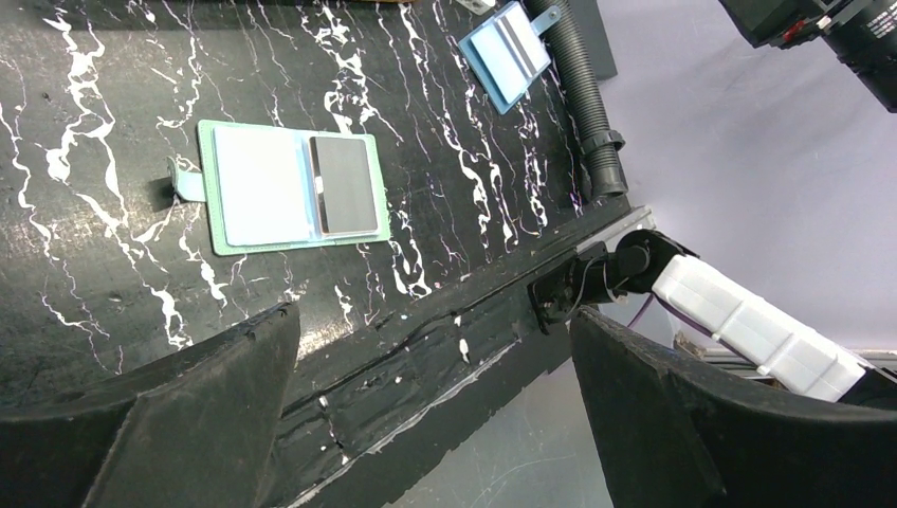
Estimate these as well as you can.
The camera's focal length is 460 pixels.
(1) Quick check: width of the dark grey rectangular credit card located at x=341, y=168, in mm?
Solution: 52mm
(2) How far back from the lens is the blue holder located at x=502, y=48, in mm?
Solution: 595mm
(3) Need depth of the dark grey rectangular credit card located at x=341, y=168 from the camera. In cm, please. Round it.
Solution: 41cm
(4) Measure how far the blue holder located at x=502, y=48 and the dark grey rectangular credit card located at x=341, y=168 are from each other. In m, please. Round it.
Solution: 0.32m
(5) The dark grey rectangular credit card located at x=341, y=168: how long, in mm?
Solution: 86mm
